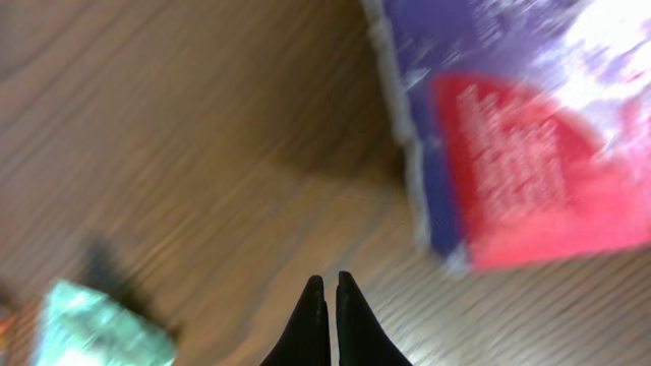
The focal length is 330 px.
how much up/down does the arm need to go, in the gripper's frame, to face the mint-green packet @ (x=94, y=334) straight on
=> down by 77 millimeters
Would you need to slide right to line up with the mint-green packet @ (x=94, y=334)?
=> no
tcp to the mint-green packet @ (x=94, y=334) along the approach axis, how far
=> ~53 millimeters
